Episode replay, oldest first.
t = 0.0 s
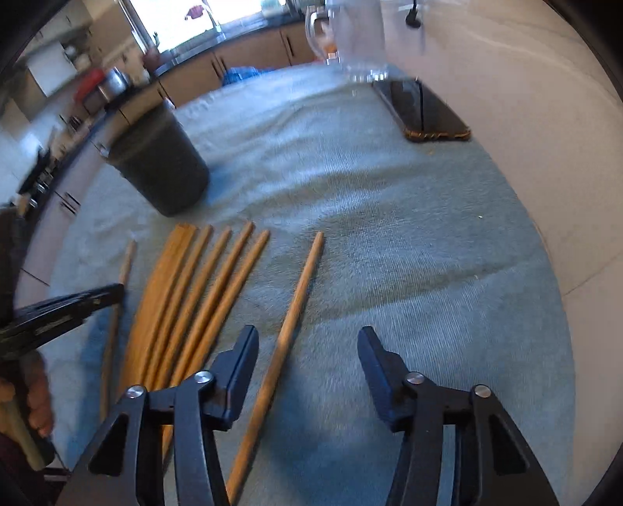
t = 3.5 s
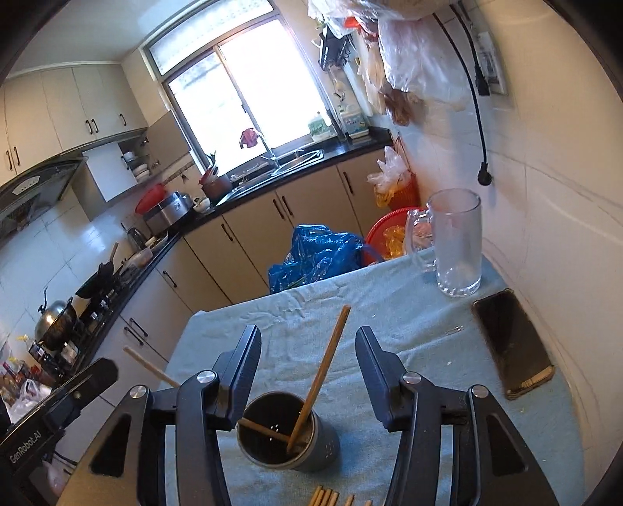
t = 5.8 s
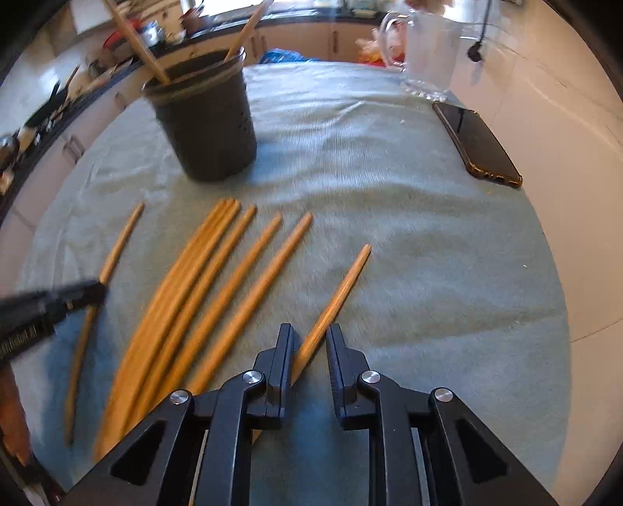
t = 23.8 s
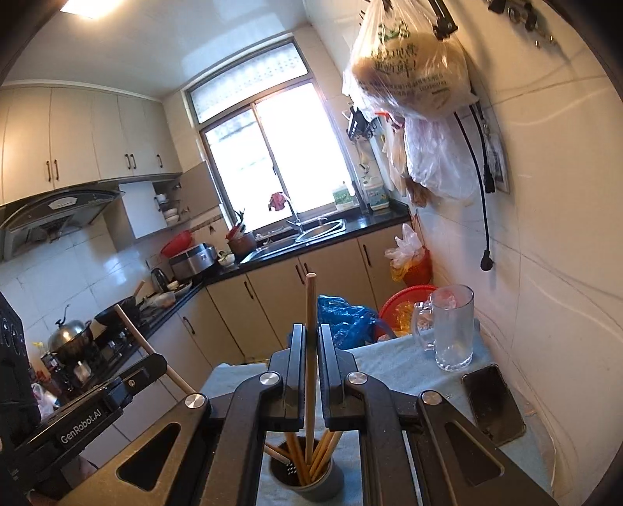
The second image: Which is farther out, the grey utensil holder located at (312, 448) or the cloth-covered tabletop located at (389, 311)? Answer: the cloth-covered tabletop
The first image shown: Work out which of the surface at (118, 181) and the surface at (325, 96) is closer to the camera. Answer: the surface at (325, 96)
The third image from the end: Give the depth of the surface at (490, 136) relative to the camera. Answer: 324 mm
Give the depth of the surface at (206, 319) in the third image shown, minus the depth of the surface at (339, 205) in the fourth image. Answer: -1724 mm
